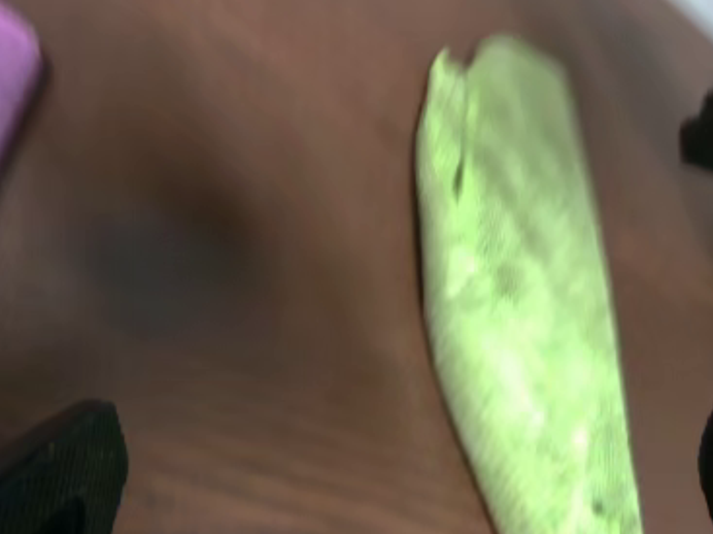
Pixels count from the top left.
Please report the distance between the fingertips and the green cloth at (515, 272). about 21.8cm
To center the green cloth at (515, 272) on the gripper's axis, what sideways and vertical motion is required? right: 5.5cm, down: 9.2cm
